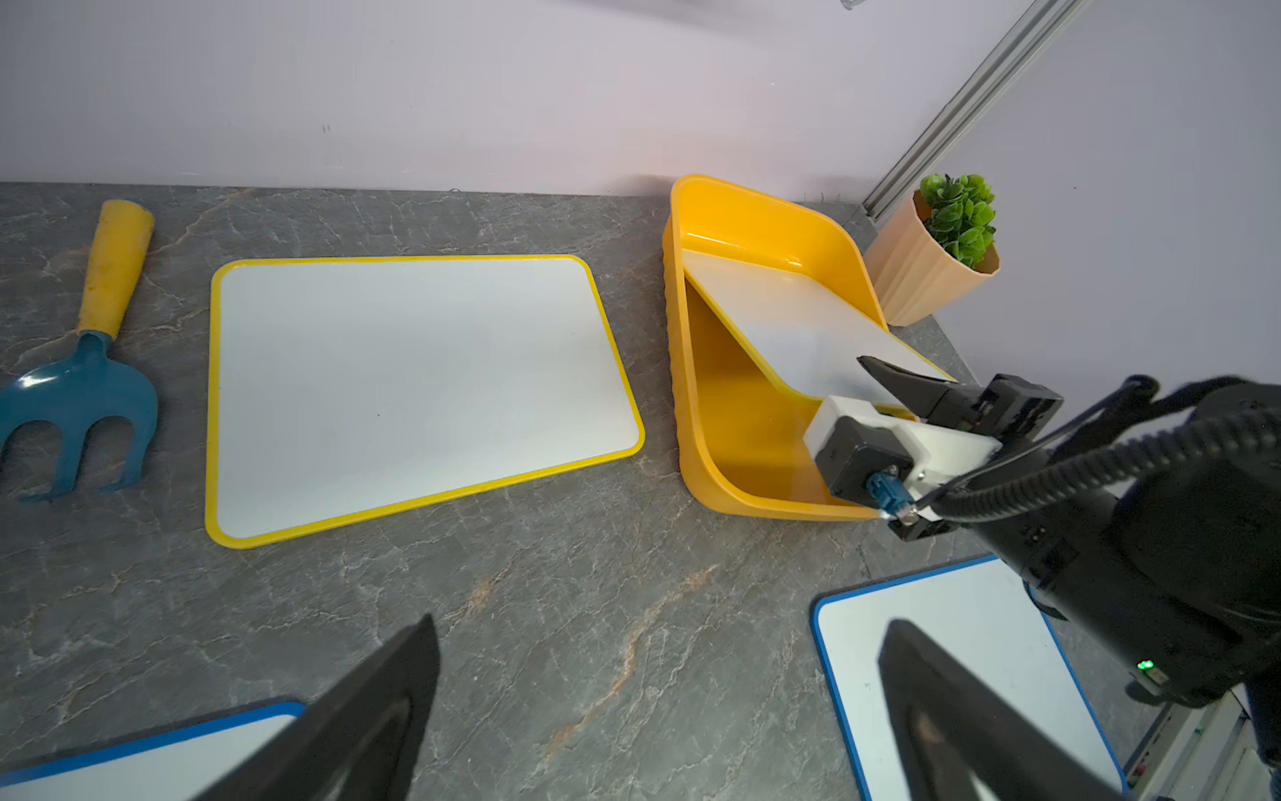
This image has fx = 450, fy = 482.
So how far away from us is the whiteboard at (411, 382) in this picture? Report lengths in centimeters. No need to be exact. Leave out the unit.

35

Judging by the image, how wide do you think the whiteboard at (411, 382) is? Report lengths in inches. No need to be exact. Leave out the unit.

8

